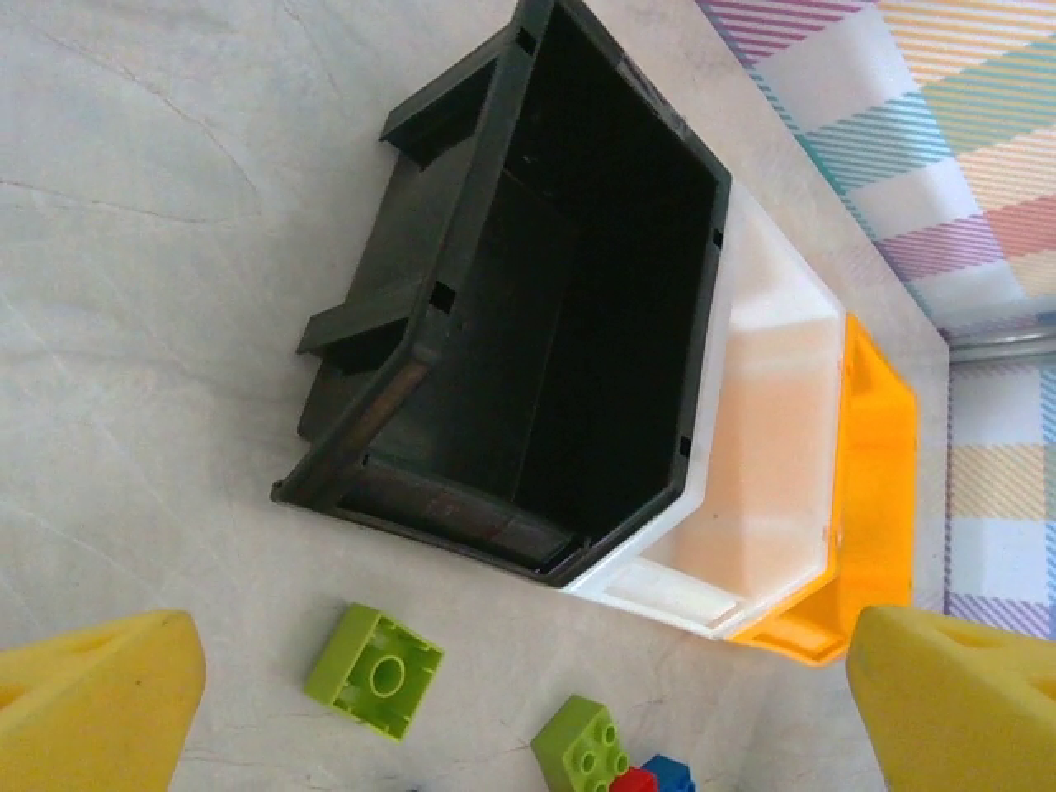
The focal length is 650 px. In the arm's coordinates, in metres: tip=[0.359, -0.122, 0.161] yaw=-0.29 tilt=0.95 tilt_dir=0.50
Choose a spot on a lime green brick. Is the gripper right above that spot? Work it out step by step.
Lime green brick: at (375, 669)
Going straight down, the gripper lands at: (192, 574)
Offset right in the picture: about 0.050 m
Offset up in the picture: about -0.031 m
Picture right, in the arm's axes = (cos(yaw), sin(yaw)) = (cos(-0.29), sin(-0.29)) = (0.958, -0.286)
Picture up, in the arm's axes = (-sin(yaw), cos(yaw)) = (0.286, 0.958)
Move = offset right * picture right + offset up * picture up = 0.050 * (0.958, -0.286) + (-0.031) * (0.286, 0.958) = (0.039, -0.044) m
New position = tip + move = (0.359, -0.122) + (0.039, -0.044) = (0.398, -0.166) m
Distance to move = sqrt(0.039^2 + (-0.044)^2) = 0.059 m
Lined up (within 0.02 m)? 0.059 >= 0.02, so no
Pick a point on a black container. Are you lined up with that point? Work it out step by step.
Black container: at (500, 411)
Going straight down, the gripper lands at: (192, 574)
Offset right in the picture: about 0.117 m
Offset up in the picture: about 0.059 m
Picture right, in the arm's axes = (cos(yaw), sin(yaw)) = (cos(-0.29), sin(-0.29)) = (0.958, -0.286)
Picture up, in the arm's axes = (-sin(yaw), cos(yaw)) = (0.286, 0.958)
Move = offset right * picture right + offset up * picture up = 0.117 * (0.958, -0.286) + 0.059 * (0.286, 0.958) = (0.129, 0.023) m
New position = tip + move = (0.359, -0.122) + (0.129, 0.023) = (0.488, -0.099) m
Distance to move = sqrt(0.129^2 + 0.023^2) = 0.131 m
Lined up (within 0.02 m)? 0.131 >= 0.02, so no
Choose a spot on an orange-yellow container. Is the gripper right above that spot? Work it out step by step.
Orange-yellow container: at (809, 627)
Going straight down, the gripper lands at: (192, 574)
Offset right in the picture: about 0.310 m
Offset up in the picture: about -0.050 m
Picture right, in the arm's axes = (cos(yaw), sin(yaw)) = (cos(-0.29), sin(-0.29)) = (0.958, -0.286)
Picture up, in the arm's axes = (-sin(yaw), cos(yaw)) = (0.286, 0.958)
Move = offset right * picture right + offset up * picture up = 0.310 * (0.958, -0.286) + (-0.050) * (0.286, 0.958) = (0.283, -0.137) m
New position = tip + move = (0.359, -0.122) + (0.283, -0.137) = (0.642, -0.259) m
Distance to move = sqrt(0.283^2 + (-0.137)^2) = 0.314 m
Lined up (within 0.02 m)? 0.314 >= 0.02, so no
